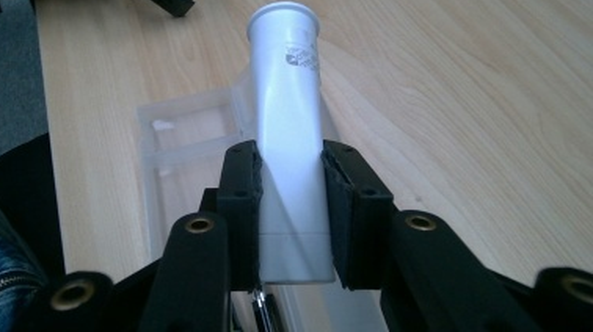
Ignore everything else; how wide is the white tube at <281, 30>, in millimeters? 20 mm
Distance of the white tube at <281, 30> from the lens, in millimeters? 124 mm
